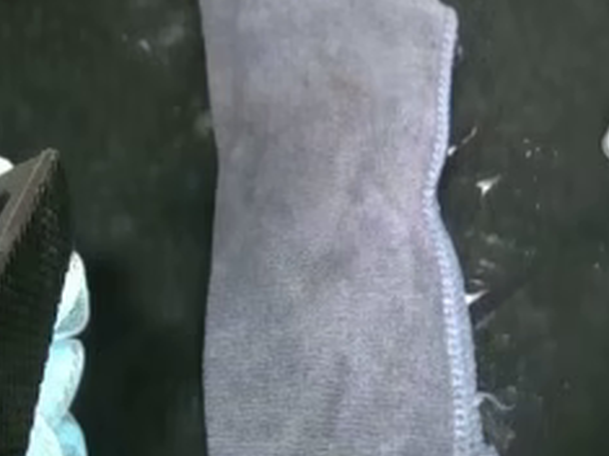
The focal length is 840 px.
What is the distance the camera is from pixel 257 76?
26.9 centimetres

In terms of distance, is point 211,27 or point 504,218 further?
point 504,218

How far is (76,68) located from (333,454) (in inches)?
6.12

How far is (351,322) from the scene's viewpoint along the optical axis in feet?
0.874

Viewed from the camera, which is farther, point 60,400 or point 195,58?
point 195,58

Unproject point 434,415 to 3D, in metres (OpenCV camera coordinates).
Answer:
(0.041, 0.059, 0.264)

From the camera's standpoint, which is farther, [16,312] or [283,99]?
[283,99]

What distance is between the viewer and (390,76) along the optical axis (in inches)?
11.28

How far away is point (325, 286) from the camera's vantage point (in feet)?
0.872

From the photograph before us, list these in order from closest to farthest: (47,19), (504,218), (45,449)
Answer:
(45,449)
(47,19)
(504,218)

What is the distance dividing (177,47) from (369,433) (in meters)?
0.150

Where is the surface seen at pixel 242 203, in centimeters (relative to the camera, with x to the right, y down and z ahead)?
(-2.0, -0.8, 27.1)

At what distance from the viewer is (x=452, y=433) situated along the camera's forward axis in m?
0.263

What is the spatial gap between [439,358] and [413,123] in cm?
8.0

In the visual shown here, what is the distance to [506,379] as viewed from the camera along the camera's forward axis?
0.982 ft

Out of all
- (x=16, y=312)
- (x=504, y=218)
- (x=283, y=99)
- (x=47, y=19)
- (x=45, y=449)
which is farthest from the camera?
(x=504, y=218)

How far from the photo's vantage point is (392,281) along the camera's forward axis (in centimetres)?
27.3

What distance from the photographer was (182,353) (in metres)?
0.273

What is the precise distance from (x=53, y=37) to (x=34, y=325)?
0.210 meters

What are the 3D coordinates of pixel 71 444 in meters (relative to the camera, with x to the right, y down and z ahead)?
(-0.057, 0.052, 0.206)

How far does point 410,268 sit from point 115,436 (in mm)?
107

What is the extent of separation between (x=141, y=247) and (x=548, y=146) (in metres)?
0.164

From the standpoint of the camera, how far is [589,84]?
1.131 ft
